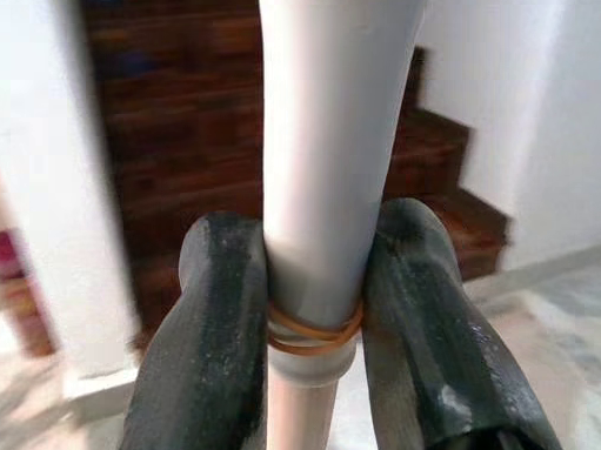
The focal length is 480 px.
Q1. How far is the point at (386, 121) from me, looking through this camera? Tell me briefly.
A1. Roughly 7.2 cm.

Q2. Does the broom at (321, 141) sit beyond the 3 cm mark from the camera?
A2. Yep

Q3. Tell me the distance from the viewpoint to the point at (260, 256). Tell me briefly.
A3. Somewhere near 8.0 cm.

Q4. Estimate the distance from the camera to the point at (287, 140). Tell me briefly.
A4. 7.2 cm, roughly.

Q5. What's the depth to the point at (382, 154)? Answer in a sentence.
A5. It's about 7.7 cm away.

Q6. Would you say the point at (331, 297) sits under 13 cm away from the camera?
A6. Yep

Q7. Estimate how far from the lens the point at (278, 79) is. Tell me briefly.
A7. 6.7 cm, roughly.

